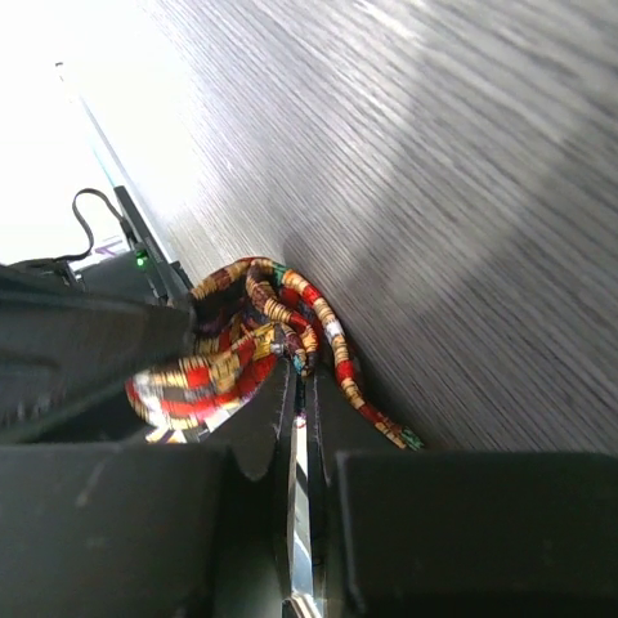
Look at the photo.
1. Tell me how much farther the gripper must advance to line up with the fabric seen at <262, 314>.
1 cm.
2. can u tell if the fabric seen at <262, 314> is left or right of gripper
Left.
